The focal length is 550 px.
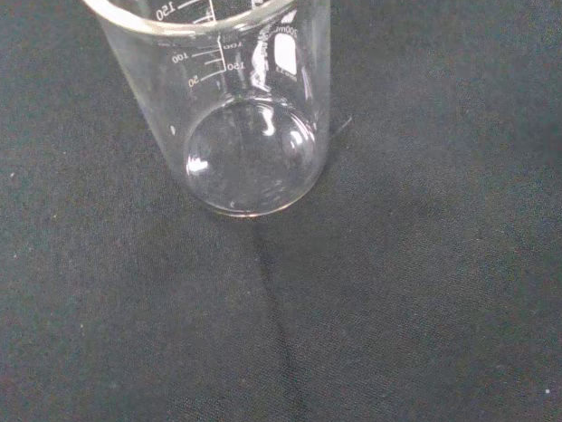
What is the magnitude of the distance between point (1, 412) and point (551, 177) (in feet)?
0.73

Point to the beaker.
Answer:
(230, 110)

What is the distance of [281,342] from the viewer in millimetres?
197

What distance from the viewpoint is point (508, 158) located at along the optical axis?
22.5 cm

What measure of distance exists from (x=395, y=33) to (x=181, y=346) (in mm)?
173

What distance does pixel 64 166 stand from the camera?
0.792 ft

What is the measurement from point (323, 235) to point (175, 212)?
0.201 ft

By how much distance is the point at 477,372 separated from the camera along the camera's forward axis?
0.19 meters

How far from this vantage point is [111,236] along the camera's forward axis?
22.3 cm

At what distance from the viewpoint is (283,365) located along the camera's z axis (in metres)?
0.19

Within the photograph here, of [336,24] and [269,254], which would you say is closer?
[269,254]

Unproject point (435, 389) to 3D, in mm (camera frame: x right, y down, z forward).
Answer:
(51, 60, 185)

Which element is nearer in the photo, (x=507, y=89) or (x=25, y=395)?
(x=25, y=395)

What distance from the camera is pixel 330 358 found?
0.19m

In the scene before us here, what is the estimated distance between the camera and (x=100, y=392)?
0.637ft

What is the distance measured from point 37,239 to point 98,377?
0.06 meters

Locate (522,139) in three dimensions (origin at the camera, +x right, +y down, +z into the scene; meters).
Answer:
(0.099, -0.030, 0.229)
